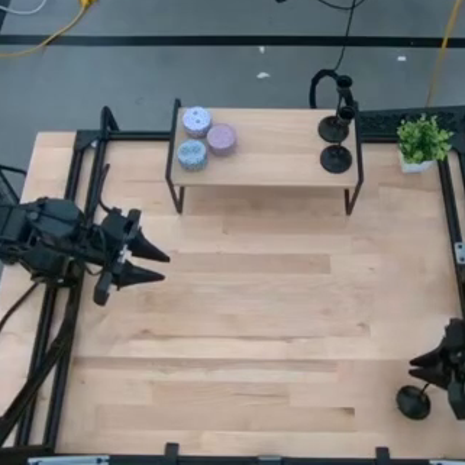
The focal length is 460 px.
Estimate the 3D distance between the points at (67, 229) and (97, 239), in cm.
5.5
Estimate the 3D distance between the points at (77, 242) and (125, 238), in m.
0.08
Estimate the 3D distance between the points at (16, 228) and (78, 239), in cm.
9.7
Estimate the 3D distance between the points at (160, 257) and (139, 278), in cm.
5.6
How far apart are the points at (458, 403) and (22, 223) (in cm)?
74.0
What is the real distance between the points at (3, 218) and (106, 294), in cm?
21.6
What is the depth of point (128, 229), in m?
0.83
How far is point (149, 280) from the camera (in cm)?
78.6
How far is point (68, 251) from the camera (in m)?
0.76
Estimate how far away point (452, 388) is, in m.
0.72
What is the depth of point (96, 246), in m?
0.75
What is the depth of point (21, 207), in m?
0.75
